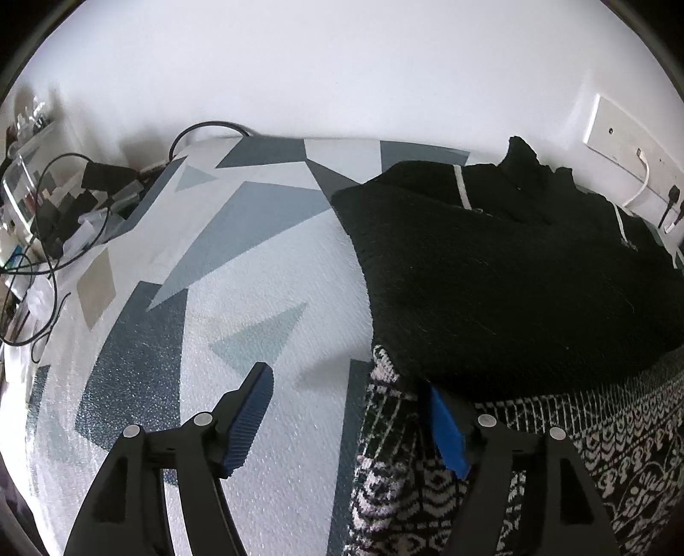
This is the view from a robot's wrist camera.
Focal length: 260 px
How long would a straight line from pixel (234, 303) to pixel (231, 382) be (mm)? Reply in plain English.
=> About 51 mm.
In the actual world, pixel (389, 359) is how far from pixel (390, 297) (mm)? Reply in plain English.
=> It comes to 30 mm.
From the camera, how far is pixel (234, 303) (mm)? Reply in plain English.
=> Looks like 157 mm.
